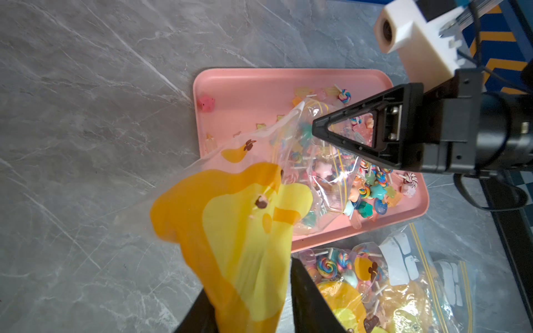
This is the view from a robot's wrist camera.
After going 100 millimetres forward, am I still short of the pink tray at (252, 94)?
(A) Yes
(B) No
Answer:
(A)
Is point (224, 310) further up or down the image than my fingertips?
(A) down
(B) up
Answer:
(A)
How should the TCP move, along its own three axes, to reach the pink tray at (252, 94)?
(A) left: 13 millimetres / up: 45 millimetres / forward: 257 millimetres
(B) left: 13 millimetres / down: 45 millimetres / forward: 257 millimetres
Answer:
(A)
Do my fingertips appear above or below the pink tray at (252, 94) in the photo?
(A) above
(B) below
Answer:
(B)
